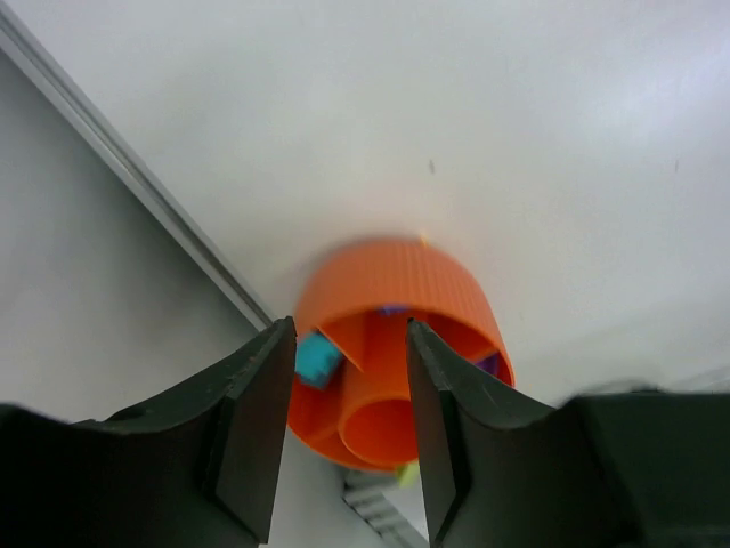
### Find the distance between the orange bowl at [399, 274] and the camera. (Unit: centimeters) Tell me briefly.
From the lens, the orange bowl at [399, 274] is about 25.3 cm away.

### Which sits further from the lens, point [632, 53] or point [202, 341]? Tell me briefly.
Of the two, point [202, 341] and point [632, 53], the farther is point [202, 341].

### How far is point [470, 330] located from point [420, 287], in centimeters? Tell me briefly.
Going straight from point [470, 330] to point [420, 287] covers 4.8 cm.

